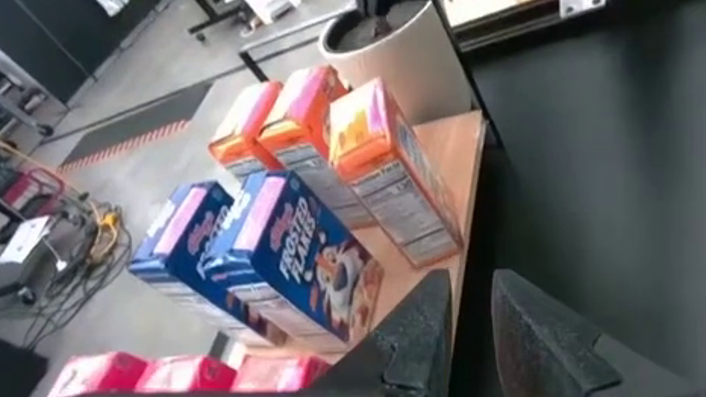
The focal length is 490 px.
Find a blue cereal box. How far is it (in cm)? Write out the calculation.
Location: (290, 259)
Opposite edges: (264, 315), (334, 214)
Size in the image = sqrt((334 - 264)^2 + (315 - 214)^2) = 123 px
Real size: about 8.0 cm
Depth = focal length * real size / size in the image = 490 * 8.0 / 123 = 31.9 cm
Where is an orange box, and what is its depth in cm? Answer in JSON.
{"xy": [235, 147], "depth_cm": 37.8}
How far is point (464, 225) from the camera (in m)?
0.39
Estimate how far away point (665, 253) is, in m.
0.34
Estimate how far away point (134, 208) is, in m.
2.77
